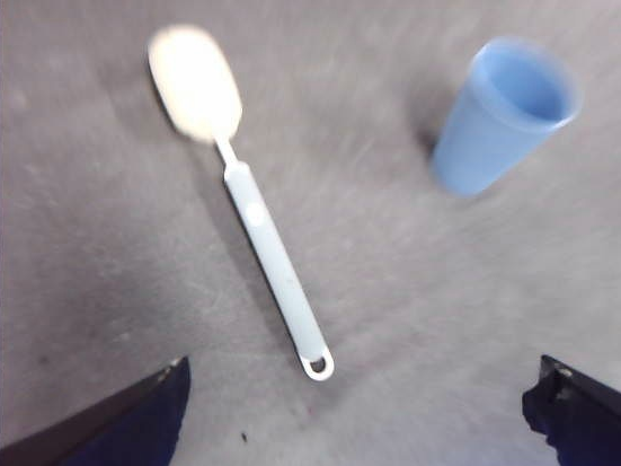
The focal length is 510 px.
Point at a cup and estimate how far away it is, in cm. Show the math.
Pixel: (517, 96)
Endpoints: (466, 81), (524, 154)
Size in pixels = sqrt((524 - 466)^2 + (154 - 81)^2) = 93 px
Actual size ≈ 7.1 cm
Distance from the camera = focal length * actual size / size in pixels = 510 * 7.1 / 93 = 38.9 cm
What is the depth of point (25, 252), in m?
0.326
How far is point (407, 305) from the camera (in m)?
0.385
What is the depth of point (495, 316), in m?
0.402
